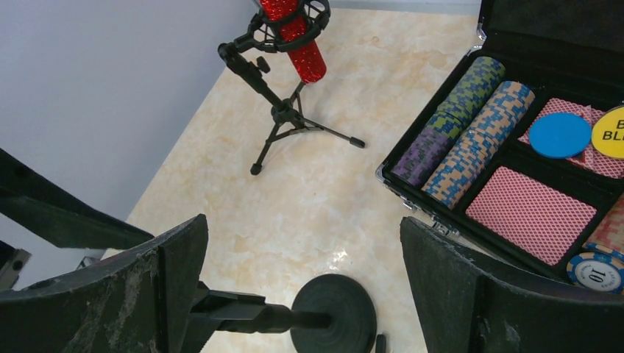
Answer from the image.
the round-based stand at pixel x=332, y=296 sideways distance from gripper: right: 2.8cm
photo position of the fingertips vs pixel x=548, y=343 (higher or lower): higher
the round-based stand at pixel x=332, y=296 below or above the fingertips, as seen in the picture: below
